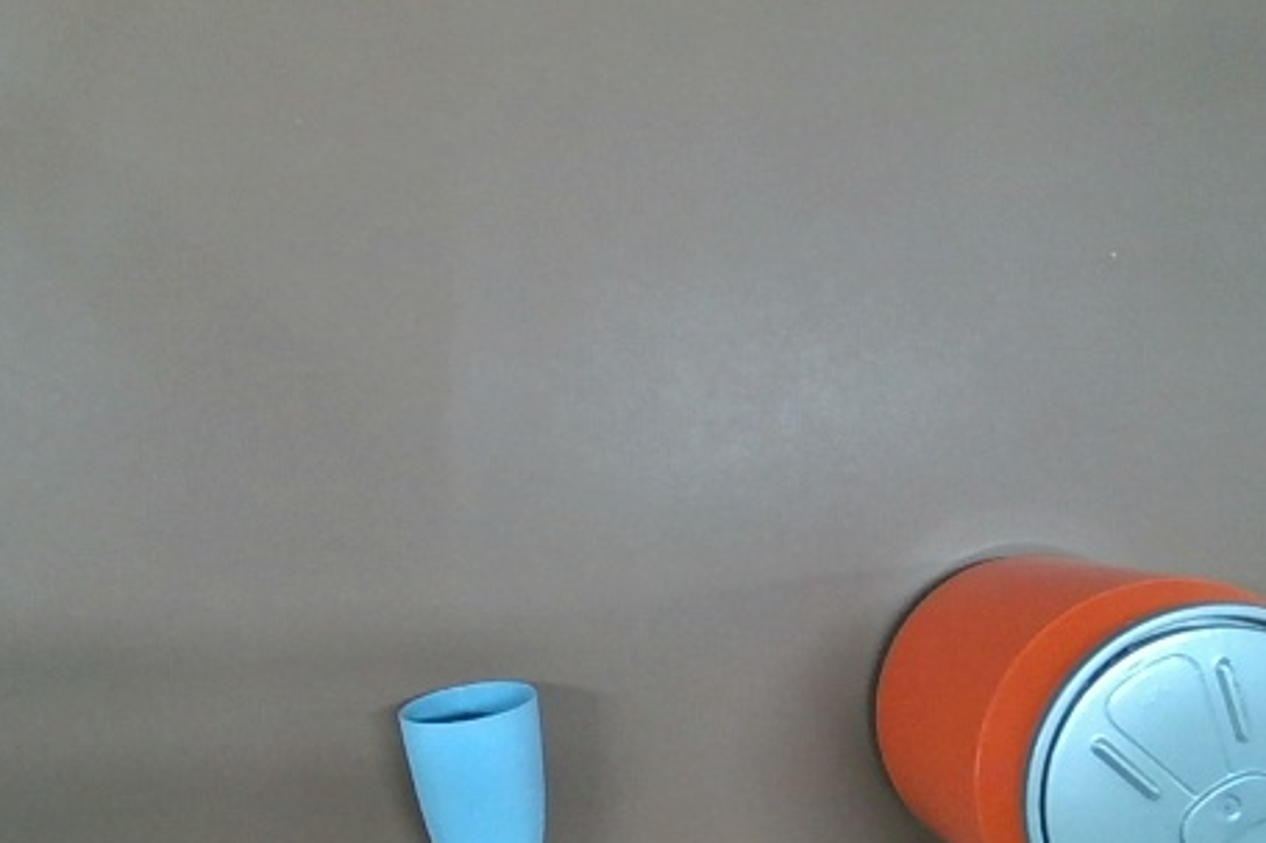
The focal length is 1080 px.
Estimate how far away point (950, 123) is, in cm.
63.1
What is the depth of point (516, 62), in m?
0.629
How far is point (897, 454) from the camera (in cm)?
64.1
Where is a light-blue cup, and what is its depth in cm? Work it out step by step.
Location: (474, 741)
Opposite edges: (420, 801), (543, 777)
Size in the image = sqrt((543 - 420)^2 + (801 - 777)^2) = 125 px
Physical size ≈ 7.0 cm
Distance = focal length * physical size / size in the image = 1080 * 7.0 / 125 = 60.5 cm
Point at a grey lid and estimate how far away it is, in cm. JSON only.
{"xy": [1222, 774], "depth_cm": 44.5}
